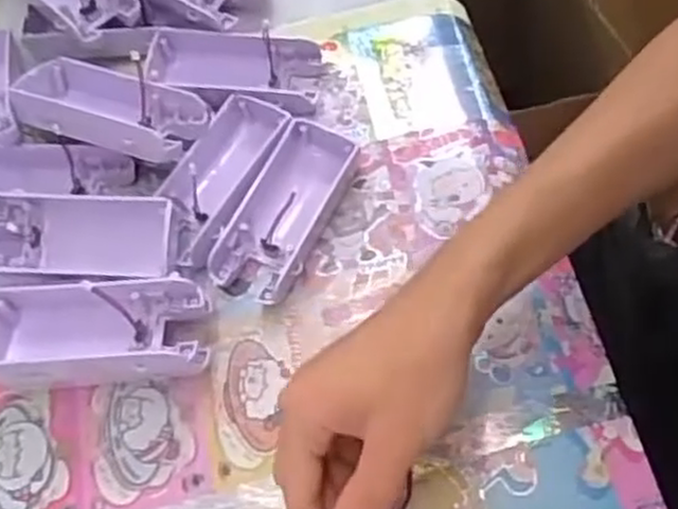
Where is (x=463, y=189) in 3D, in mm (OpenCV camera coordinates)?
(77, -40, 459)

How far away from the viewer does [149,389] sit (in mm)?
436

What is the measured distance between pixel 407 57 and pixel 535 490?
281mm

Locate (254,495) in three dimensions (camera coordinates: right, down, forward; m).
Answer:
(-0.041, 0.123, 0.404)

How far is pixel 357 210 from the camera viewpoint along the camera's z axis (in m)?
0.463

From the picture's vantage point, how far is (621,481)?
383 mm

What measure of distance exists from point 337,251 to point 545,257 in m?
0.146

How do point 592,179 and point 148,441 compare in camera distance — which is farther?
point 148,441

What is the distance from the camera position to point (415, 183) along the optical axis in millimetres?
463

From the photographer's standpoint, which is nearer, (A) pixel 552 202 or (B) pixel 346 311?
(A) pixel 552 202

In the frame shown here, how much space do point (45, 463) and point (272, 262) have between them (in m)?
0.159

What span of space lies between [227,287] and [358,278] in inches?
2.98

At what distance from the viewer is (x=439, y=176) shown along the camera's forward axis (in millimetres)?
464

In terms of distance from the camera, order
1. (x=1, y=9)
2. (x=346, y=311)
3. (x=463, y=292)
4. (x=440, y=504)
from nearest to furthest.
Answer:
1. (x=463, y=292)
2. (x=440, y=504)
3. (x=346, y=311)
4. (x=1, y=9)

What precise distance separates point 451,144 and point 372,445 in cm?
21.6

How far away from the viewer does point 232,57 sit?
516 mm

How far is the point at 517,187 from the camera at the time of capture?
1.095 feet

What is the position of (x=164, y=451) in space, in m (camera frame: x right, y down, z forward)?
(-0.090, 0.104, 0.422)

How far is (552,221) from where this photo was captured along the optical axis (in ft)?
1.093

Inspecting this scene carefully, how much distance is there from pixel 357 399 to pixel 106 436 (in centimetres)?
16.9

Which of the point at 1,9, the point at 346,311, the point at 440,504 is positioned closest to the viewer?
the point at 440,504

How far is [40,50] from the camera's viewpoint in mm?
530
